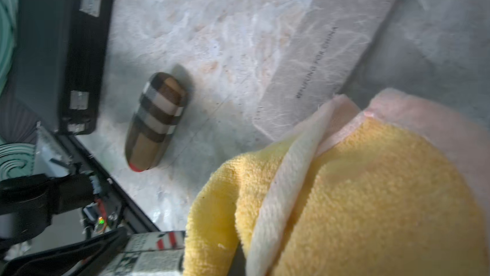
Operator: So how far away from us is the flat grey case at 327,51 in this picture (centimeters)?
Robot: 18.1 cm
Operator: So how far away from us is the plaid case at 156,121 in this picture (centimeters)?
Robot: 28.6 cm
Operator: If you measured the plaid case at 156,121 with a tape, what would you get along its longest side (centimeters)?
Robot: 16.1 cm
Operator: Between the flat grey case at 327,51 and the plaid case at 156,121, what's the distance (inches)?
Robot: 9.7 in
